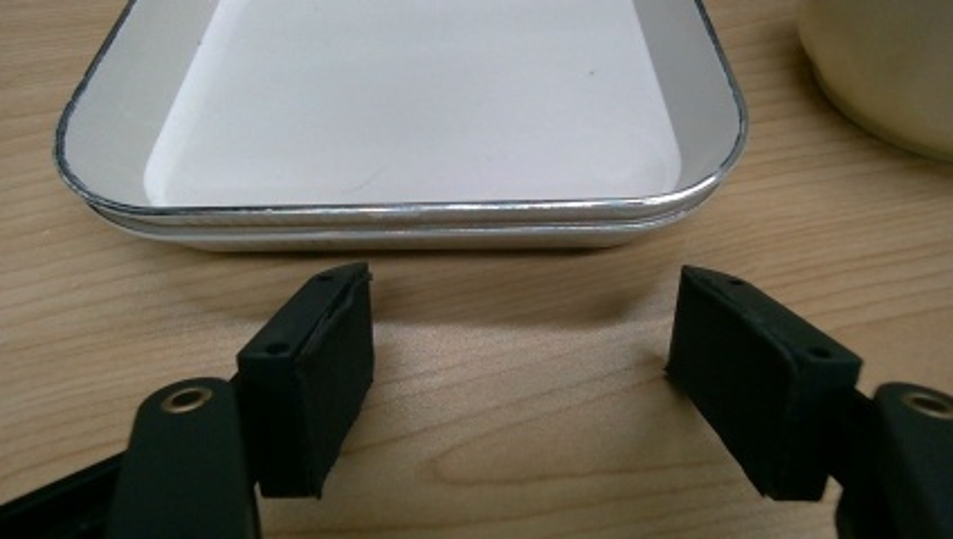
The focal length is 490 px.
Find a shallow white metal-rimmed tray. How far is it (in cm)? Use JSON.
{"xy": [282, 124], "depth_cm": 13.6}
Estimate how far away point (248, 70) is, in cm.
14.7
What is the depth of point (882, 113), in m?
0.132
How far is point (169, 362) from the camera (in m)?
0.104
